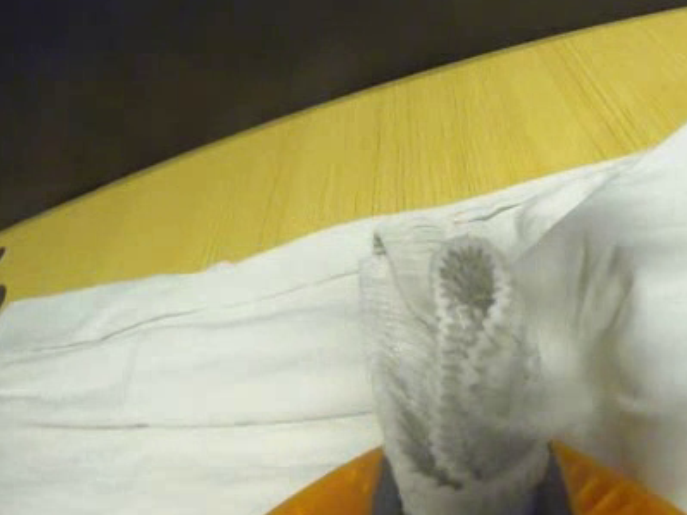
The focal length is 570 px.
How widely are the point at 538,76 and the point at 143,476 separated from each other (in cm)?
38.3

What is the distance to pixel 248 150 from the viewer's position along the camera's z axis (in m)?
0.449

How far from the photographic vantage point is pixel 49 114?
0.404m

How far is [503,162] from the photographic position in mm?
315

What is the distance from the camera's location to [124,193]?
1.618ft

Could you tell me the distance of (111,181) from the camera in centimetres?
51.3

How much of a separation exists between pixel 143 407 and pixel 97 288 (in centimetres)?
15.8

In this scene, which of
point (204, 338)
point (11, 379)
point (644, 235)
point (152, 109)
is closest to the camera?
point (644, 235)

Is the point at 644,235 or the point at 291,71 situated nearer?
the point at 644,235

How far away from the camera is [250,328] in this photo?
29.5 centimetres

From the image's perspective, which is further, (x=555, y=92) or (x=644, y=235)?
(x=555, y=92)

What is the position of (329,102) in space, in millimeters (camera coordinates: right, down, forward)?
(-14, -139, 427)

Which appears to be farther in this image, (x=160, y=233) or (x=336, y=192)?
(x=160, y=233)

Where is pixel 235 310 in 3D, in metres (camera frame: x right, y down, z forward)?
(-0.063, 0.035, 0.312)

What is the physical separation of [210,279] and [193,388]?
8.8 cm

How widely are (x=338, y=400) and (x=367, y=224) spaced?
0.394 feet

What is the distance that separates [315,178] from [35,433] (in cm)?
28.1

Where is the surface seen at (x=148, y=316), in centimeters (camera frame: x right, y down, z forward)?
(-12.9, 4.4, 34.8)

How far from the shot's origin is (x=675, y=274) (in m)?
0.169

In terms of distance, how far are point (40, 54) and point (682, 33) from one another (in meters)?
0.483

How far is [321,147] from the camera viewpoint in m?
0.405

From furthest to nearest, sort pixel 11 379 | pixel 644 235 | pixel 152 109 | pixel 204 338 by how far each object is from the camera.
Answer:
pixel 152 109
pixel 11 379
pixel 204 338
pixel 644 235

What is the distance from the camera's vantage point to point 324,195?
1.198 ft
